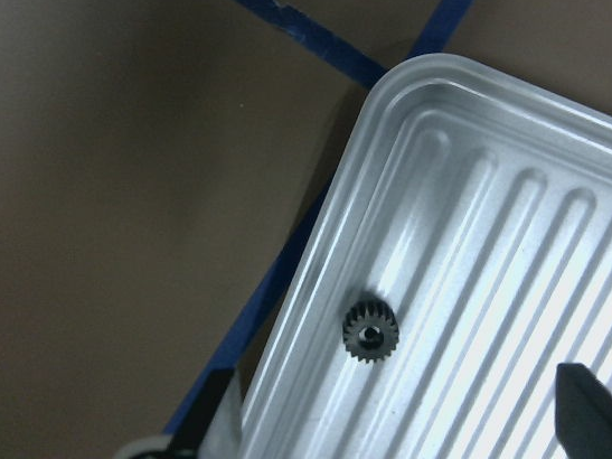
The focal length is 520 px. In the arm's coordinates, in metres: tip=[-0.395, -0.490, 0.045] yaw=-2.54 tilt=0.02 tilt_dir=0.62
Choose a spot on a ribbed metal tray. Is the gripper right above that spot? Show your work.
Ribbed metal tray: at (530, 232)
Going straight down, the gripper lands at: (389, 335)
Error right in the image ≈ 0.055 m
Error up in the image ≈ 0.036 m
Image right, in the arm's axes = (cos(yaw), sin(yaw)) = (cos(-2.54), sin(-2.54)) = (-0.824, -0.566)
Image up, in the arm's axes = (-sin(yaw), cos(yaw)) = (0.566, -0.824)
Move = error right × image right + error up × image up = 0.055 × (-0.824, -0.566) + 0.036 × (0.566, -0.824) = (-0.025, -0.061) m
New position = tip + move = (-0.395, -0.490) + (-0.025, -0.061) = (-0.420, -0.551) m
Distance to move = √((-0.025)² + (-0.061)²) = 0.066 m
Lined up (within 0.02 m)? 0.066 ≥ 0.02, so no
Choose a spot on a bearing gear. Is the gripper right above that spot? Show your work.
Bearing gear: at (369, 321)
Going straight down, the gripper lands at: (389, 335)
Error right in the image ≈ -0.007 m
Error up in the image ≈ 0.006 m
Image right, in the arm's axes = (cos(yaw), sin(yaw)) = (cos(-2.54), sin(-2.54)) = (-0.824, -0.566)
Image up, in the arm's axes = (-sin(yaw), cos(yaw)) = (0.566, -0.824)
Move = error right × image right + error up × image up = -0.007 × (-0.824, -0.566) + 0.006 × (0.566, -0.824) = (0.009, -0.001) m
New position = tip + move = (-0.395, -0.490) + (0.009, -0.001) = (-0.386, -0.491) m
Distance to move = √(0.009² + (-0.001)²) = 0.009 m
Lined up (within 0.02 m)? 0.009 < 0.02, so yes
